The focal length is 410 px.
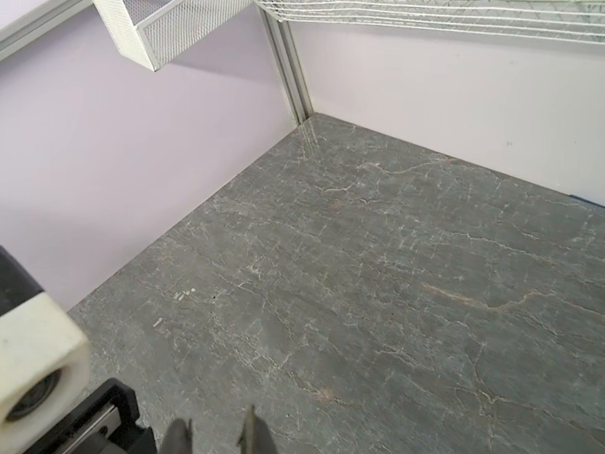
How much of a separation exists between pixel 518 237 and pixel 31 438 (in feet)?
1.773

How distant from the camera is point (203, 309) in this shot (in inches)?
23.09

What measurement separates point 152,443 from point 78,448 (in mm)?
44

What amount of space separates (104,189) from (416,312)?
0.505 m

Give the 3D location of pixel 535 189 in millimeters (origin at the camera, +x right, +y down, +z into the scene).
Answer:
(275, -45, 580)

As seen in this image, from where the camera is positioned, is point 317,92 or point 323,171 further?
point 317,92

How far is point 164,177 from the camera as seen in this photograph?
0.719m

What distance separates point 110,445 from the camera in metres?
0.149

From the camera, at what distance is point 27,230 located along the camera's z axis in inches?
23.41

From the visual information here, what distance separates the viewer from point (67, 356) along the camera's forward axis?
0.327ft

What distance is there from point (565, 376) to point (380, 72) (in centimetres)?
43.8

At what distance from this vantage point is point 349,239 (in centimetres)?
60.7

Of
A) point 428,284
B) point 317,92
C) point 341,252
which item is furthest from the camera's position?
point 317,92

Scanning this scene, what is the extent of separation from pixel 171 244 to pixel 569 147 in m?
0.560

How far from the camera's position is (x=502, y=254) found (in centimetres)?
53.2

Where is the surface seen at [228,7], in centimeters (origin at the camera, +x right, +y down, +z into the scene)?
(-10.0, -27.5, 53.3)

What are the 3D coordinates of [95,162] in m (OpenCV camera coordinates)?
(-0.344, -0.101, 0.631)

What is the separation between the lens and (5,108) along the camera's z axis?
521 mm

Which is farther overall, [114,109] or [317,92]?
[317,92]

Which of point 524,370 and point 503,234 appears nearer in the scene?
point 524,370

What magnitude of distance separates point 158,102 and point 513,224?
53.7cm

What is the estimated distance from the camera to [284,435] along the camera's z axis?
0.448 meters

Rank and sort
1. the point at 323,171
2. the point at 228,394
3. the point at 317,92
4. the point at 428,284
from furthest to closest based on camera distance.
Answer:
the point at 317,92
the point at 323,171
the point at 428,284
the point at 228,394
